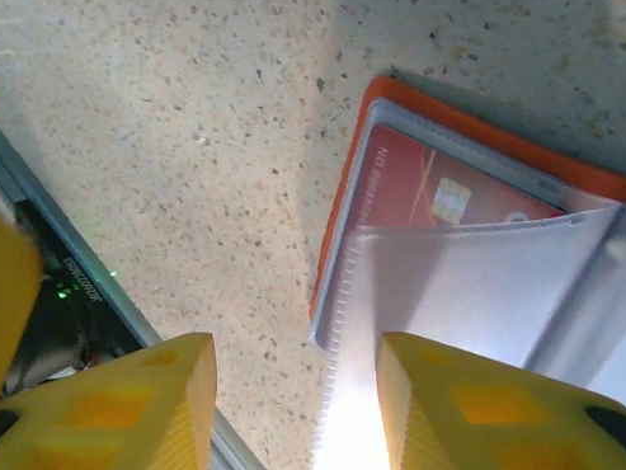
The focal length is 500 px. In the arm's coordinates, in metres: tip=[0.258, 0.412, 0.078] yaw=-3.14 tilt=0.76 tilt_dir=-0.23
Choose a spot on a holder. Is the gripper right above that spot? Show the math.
Holder: at (490, 231)
Where the gripper would land: (456, 242)
Error right in the picture ~ 0.016 m
Error up in the picture ~ 0.014 m
Picture right, in the arm's axes = (cos(yaw), sin(yaw)) = (cos(-3.14), sin(-3.14)) = (-1.000, -0.002)
Picture up, in the arm's axes = (-sin(yaw), cos(yaw)) = (0.002, -1.000)
Move = error right * picture right + error up * picture up = 0.016 * (-1.000, -0.002) + 0.014 * (0.002, -1.000) = (-0.016, -0.014) m
Target = tip + move = (0.258, 0.412) + (-0.016, -0.014) = (0.242, 0.398) m
Distance to move = sqrt((-0.016)**2 + (-0.014)**2) = 0.021 m
Lined up (within 0.02 m)? 0.021 >= 0.02, so no
